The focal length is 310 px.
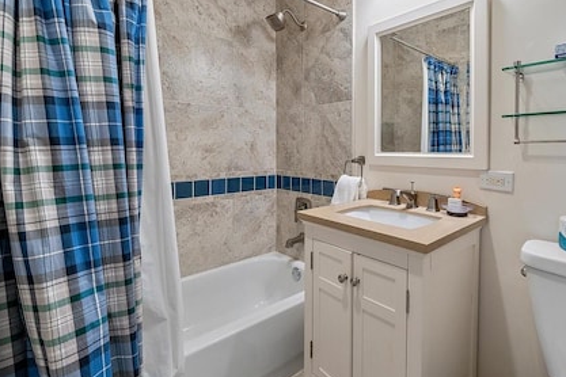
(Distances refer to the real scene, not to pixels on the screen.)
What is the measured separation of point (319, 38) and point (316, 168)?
33.7 inches

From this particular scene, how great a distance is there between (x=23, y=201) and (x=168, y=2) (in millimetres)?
1497

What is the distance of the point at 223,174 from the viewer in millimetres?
2177

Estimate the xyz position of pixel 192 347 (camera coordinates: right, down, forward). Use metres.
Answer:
(-0.34, 0.63, 1.42)

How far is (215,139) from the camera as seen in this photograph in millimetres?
2116

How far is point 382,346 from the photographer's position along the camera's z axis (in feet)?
3.71

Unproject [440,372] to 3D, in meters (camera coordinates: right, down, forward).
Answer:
(0.58, 0.65, 1.12)

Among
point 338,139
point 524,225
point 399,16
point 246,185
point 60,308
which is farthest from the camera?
point 246,185

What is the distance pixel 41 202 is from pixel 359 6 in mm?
1666

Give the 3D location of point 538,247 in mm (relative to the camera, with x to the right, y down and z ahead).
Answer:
(863, 197, 946)

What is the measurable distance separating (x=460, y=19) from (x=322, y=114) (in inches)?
37.9

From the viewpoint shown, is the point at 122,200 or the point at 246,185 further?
the point at 246,185

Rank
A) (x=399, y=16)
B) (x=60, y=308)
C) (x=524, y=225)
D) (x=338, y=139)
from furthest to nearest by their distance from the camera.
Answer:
(x=338, y=139), (x=399, y=16), (x=524, y=225), (x=60, y=308)

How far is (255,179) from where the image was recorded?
2.33 meters

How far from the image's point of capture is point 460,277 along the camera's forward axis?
1.16 metres

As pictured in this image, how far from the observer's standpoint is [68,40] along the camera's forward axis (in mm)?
887

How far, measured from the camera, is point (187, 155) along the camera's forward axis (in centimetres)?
203

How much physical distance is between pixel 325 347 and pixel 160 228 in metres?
0.84

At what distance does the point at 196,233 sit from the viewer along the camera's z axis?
2.12m

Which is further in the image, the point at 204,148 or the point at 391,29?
the point at 204,148

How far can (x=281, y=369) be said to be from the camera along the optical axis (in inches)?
68.7

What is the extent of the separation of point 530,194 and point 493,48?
0.62m

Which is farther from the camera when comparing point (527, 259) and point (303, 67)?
point (303, 67)
